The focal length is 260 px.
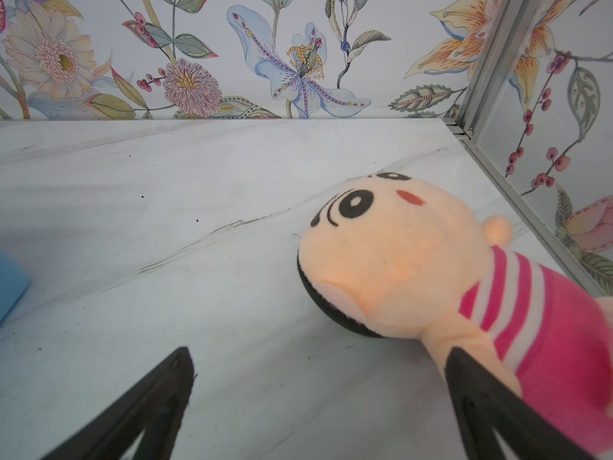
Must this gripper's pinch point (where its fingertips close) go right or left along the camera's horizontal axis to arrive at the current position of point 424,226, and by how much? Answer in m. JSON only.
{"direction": "right", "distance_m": 0.058}

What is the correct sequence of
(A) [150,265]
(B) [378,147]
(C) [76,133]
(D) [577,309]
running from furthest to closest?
(C) [76,133], (B) [378,147], (A) [150,265], (D) [577,309]

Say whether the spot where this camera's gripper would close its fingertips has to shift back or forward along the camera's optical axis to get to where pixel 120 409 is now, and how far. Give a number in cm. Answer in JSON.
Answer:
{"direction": "back", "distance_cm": 2.6}

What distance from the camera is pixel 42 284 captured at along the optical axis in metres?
0.216

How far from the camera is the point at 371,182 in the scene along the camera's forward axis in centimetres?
15.7

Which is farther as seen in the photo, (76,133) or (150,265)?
(76,133)

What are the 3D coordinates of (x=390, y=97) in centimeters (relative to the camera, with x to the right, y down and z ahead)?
(14.4, -21.1, 42.1)

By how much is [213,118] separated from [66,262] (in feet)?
1.002

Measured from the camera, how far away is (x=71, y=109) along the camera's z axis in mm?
441

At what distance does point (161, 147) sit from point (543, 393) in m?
0.420

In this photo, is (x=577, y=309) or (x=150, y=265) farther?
(x=150, y=265)

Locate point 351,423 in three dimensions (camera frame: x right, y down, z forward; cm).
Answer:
(2.6, 10.4, 15.2)

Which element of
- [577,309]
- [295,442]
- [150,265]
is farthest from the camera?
[150,265]

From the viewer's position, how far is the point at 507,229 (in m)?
0.170

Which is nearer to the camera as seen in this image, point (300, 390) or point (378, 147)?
point (300, 390)

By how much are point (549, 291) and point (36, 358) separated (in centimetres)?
30.9

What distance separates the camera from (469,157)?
1.070ft

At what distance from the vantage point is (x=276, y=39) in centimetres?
36.7

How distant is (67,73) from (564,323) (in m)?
0.627

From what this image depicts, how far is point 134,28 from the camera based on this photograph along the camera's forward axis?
14.18 inches

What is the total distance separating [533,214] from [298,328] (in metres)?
0.347

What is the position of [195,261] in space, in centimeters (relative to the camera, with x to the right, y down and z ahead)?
(-9.6, 2.5, 22.8)

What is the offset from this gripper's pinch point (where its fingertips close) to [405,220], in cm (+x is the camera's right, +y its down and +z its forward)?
(4.8, -5.1, 3.3)

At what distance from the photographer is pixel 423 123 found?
0.389 m

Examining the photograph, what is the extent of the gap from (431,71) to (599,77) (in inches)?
7.91

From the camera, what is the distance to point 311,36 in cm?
36.3

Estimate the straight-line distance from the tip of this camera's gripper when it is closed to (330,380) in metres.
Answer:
0.082
